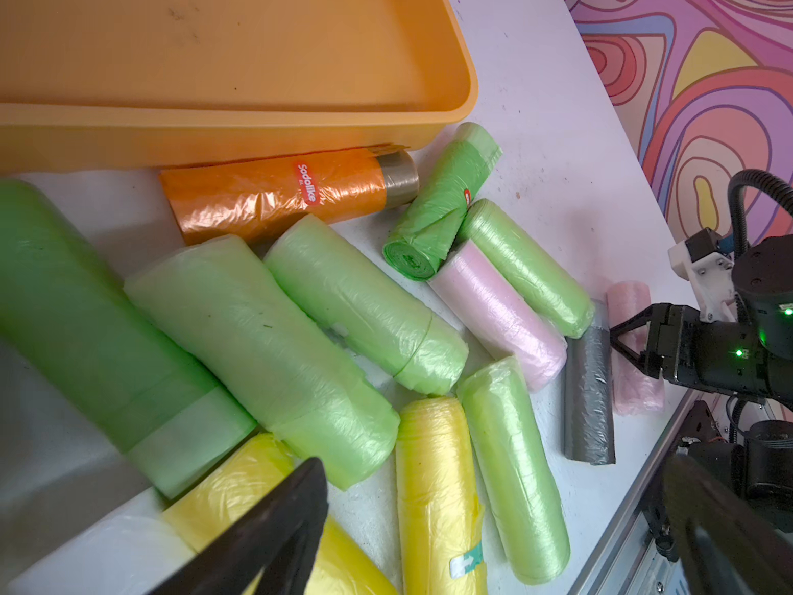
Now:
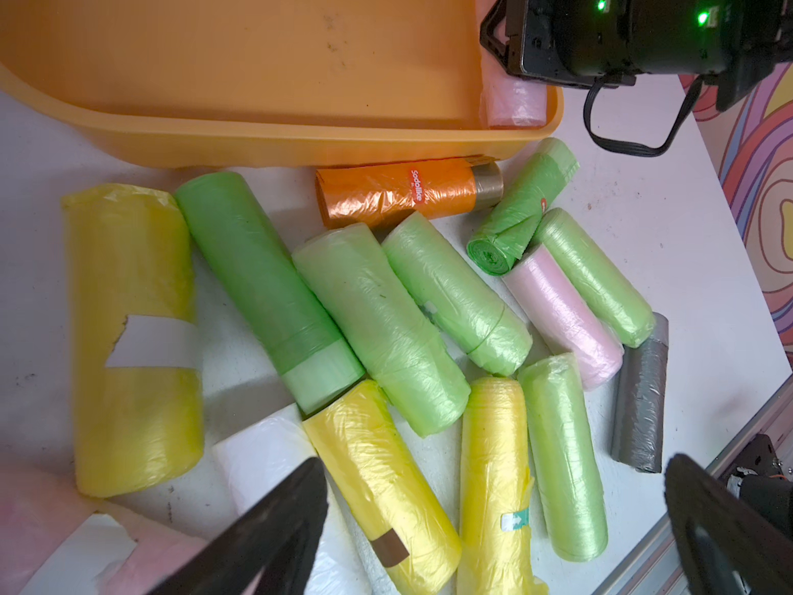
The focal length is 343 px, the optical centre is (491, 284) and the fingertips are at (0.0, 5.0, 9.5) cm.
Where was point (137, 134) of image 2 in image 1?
out of view
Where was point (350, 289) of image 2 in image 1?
[219, 323]
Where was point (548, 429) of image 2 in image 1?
[495, 445]
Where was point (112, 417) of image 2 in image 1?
out of view
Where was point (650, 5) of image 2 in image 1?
out of view
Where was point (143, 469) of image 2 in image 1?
out of view
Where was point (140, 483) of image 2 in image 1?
out of view
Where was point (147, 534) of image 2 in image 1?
out of view
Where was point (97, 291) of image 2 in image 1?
out of view
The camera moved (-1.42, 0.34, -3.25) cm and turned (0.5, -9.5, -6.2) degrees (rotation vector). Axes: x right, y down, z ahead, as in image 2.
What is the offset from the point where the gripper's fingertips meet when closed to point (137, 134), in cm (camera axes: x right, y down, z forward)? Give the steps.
In image 1: out of view, so can't triangulate
Estimated depth: about 16.9 cm
Right of the camera: about -17.5 cm
Down from the camera: about -6.9 cm
From the fingertips = (right, down, depth) - fingertips = (-17.5, -6.9, 16.9) - (0.0, 5.0, 9.5) = (-17.5, -11.9, 7.4) cm
Between the fingers? no
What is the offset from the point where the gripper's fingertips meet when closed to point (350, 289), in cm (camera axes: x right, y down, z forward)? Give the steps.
In image 1: (219, 323)
Lens distortion: small
Without the rotation = (219, 323) rotated by (-0.5, 9.5, 6.2) degrees = (299, 298)
Disparity in x = 299 - 350 = -51 px
Pixels from centre = 299 - 491 = -192 px
Depth = (focal length * move right - pixels from centre * move ahead) / disparity = (343 * (-1.42) - (-192) * (-3.25)) / (-51) = (-487.06 - 624) / (-51) = -1111.06 / (-51) = 21.8 cm
Right of the camera = (x - centre x) * depth / focal length = (350 - 491) * 21.8 / 343 = -9.0 cm
Down from the camera = (y - centre y) * depth / focal length = (289 - 284) * 21.8 / 343 = 0.3 cm
From the fingertips = (right, down, depth) - fingertips = (-9.0, 0.3, 21.8) - (0.0, 5.0, 9.5) = (-9.0, -4.7, 12.3) cm
Between the fingers? no
